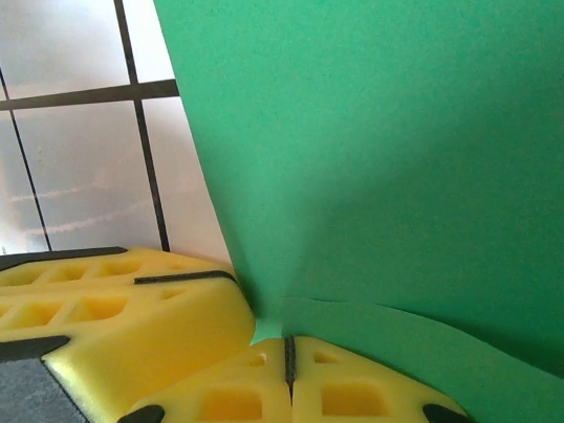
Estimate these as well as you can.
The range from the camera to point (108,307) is 88 mm.
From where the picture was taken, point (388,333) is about 74 mm away.
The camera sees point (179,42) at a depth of 89 mm.
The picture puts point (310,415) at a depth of 62 mm.
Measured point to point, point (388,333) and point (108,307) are 58 mm apart.
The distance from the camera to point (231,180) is 92 mm.
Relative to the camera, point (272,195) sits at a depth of 85 mm.
